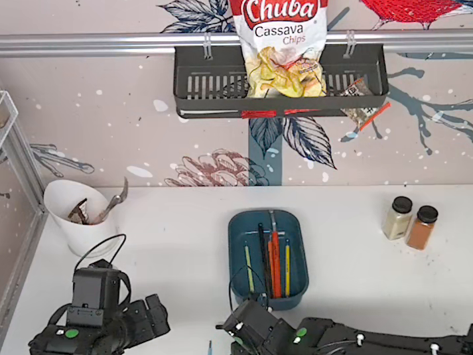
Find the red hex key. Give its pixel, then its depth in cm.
(276, 240), 110.7 cm
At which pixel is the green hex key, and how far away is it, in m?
(249, 262), 1.092 m
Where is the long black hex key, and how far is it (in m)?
(260, 225), 1.133 m
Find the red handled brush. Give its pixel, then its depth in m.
(348, 137), 1.183 m
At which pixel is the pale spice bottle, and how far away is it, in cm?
(397, 220), 108.7 cm
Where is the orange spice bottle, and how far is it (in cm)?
(420, 237), 110.0 cm
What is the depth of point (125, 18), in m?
0.919
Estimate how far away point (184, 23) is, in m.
0.961
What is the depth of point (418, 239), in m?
1.106
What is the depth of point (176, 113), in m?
0.934
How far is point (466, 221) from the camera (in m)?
1.192
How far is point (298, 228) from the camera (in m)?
1.084
